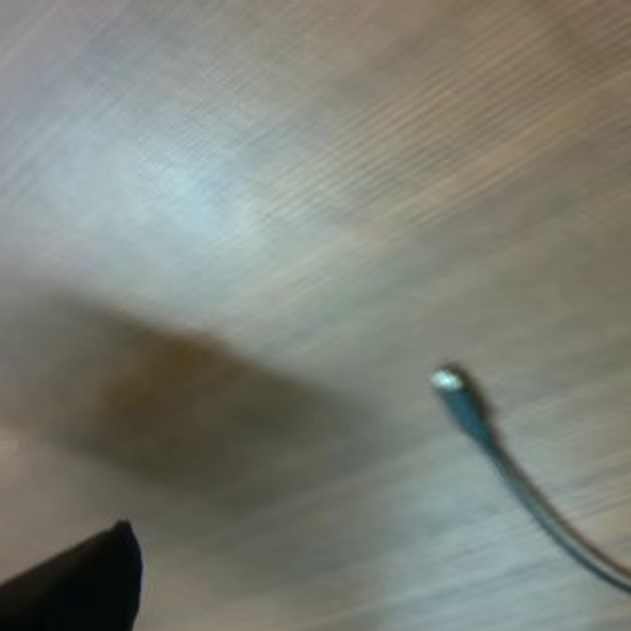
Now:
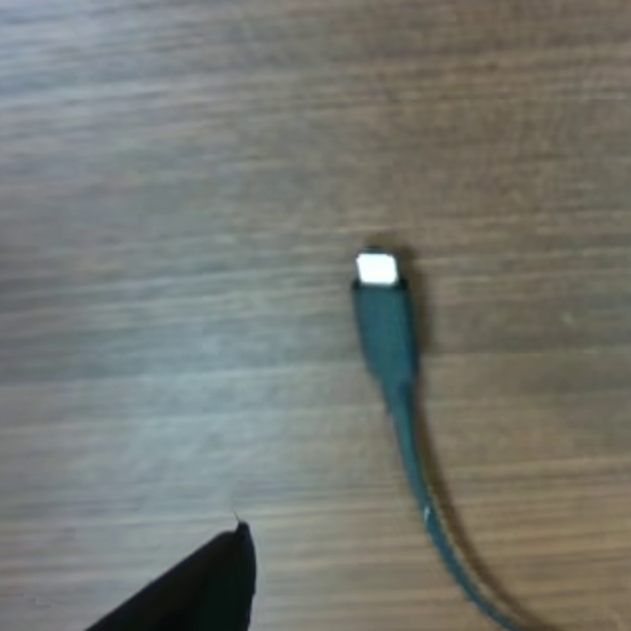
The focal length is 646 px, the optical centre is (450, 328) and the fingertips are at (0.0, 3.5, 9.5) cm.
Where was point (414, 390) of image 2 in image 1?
[492, 437]
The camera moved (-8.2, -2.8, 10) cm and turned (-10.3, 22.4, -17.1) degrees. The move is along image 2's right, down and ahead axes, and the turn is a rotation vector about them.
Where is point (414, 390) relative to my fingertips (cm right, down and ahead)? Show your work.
Same point in image 1: (492, 437)
Lens distortion: small
With the camera's turn undone = (492, 437) rotated by (10.3, -22.4, 17.1) degrees = (217, 292)
Parallax in x = 217 - 414 = -197 px
Pixels from centre = 217 - 450 = -233 px
Depth = (focal length * move right - pixels from centre * move ahead) / parallax = (646 * (-8.2) - (-233) * 10) / (-197) = (-5297.2 - (-2330)) / (-197) = -2967.2 / (-197) = 15.1 cm
Right of the camera = (x - centre x) * depth / focal length = (414 - 450) * 15.1 / 646 = -0.8 cm
Down from the camera = (y - centre y) * depth / focal length = (390 - 328) * 15.1 / 646 = 1.4 cm
From the fingertips = (right, down, depth) - fingertips = (-0.8, 1.4, 15.1) - (0.0, 3.5, 9.5) = (-0.8, -2.1, 5.6) cm
Would the fingertips close on that exact spot? no
